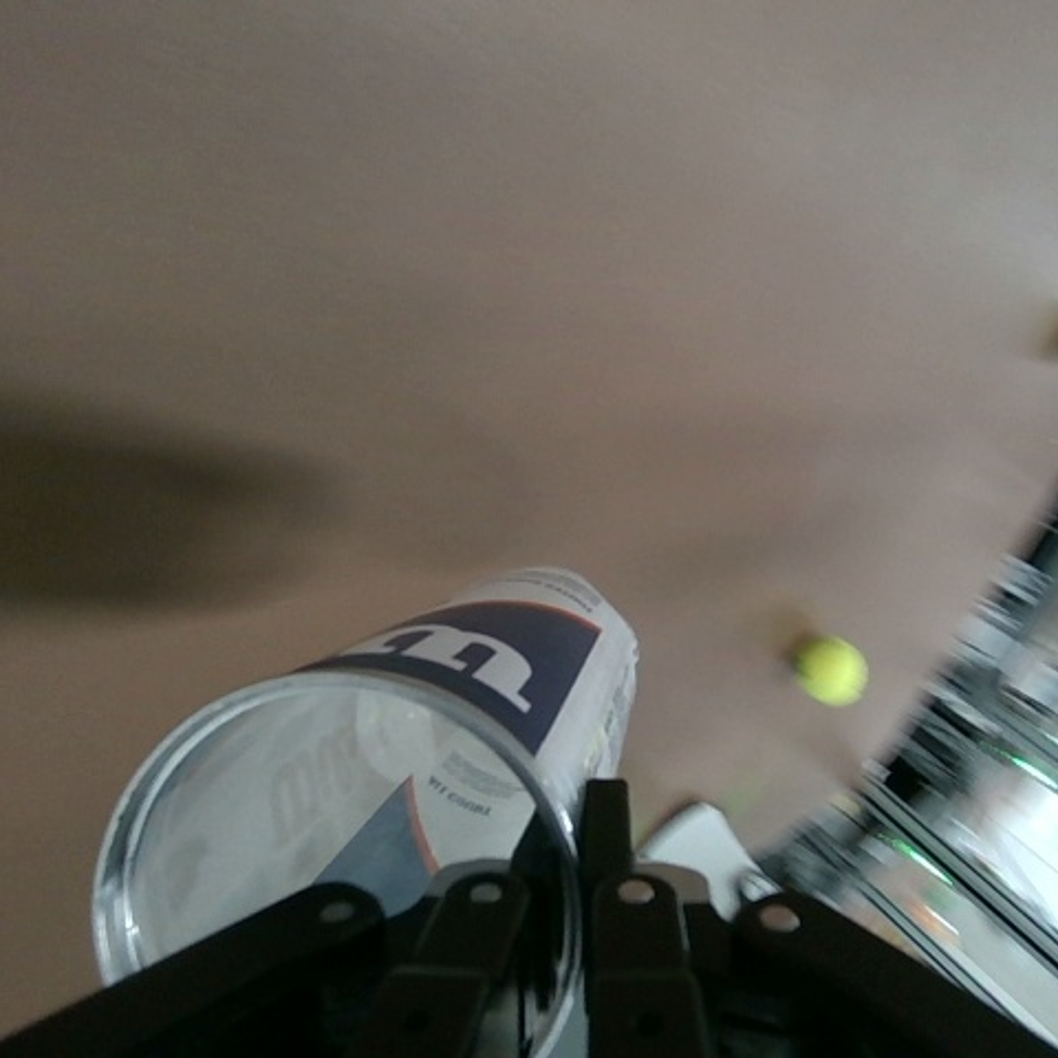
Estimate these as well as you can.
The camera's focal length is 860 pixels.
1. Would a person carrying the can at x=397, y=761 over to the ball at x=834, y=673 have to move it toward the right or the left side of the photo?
Right
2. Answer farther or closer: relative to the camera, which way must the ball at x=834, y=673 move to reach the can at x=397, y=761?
Closer
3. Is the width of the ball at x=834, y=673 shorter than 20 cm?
Yep
